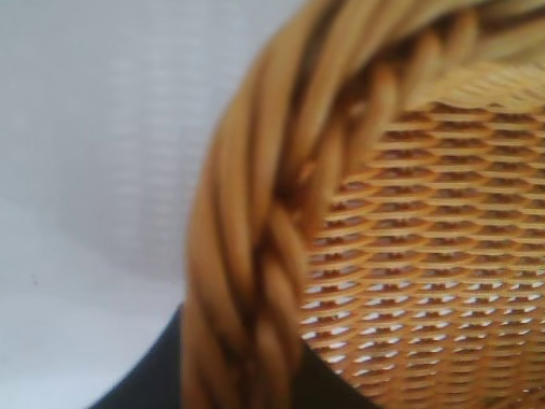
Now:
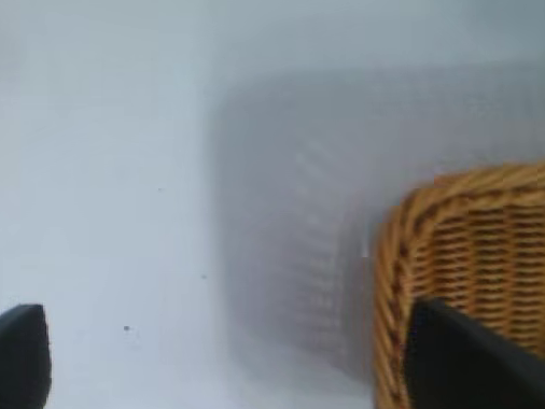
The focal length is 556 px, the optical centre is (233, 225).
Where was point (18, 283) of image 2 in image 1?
out of view
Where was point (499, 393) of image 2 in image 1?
on the gripper
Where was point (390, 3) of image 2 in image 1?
out of view
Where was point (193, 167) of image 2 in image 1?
out of view
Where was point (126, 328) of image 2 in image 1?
out of view
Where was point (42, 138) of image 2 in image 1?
out of view
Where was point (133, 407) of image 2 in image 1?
out of view
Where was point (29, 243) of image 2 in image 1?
out of view
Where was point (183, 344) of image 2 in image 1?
out of view
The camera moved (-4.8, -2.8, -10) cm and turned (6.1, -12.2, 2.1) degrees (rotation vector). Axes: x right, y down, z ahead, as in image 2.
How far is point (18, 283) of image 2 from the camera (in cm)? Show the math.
Same point in image 1: out of view, so can't triangulate
Depth ≈ 29.7 cm
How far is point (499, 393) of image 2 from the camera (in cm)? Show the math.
Same point in image 1: it moves with the camera, so can't triangulate
Depth ≈ 8.6 cm
